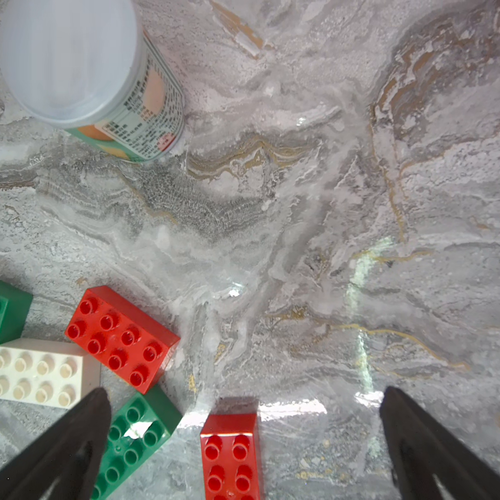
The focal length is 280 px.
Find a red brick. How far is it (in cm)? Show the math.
Location: (230, 455)
Edges: (202, 459), (257, 456)
Size in the image = √((257 − 202)² + (459 − 456)²) = 55 px
True size ≈ 3.1 cm
Distance from the camera = focal length × true size / size in the image = 280 × 3.1 / 55 = 15.8 cm
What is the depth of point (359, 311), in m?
0.170
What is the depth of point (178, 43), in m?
0.192
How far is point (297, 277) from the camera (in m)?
0.176
